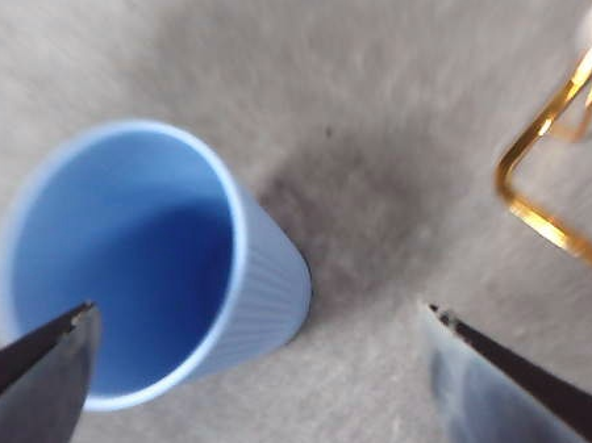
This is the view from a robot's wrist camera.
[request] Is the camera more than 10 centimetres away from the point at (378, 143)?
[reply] Yes.
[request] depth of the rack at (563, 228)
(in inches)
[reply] 9.0 inches.
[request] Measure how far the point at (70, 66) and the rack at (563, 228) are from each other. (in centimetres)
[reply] About 25.7 centimetres apart.
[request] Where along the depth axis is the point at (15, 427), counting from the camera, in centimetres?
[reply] It's about 9.3 centimetres away.
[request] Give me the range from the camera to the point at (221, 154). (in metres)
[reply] Roughly 0.280 metres from the viewpoint.
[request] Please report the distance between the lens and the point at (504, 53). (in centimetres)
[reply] The camera is 24.9 centimetres from the point at (504, 53).
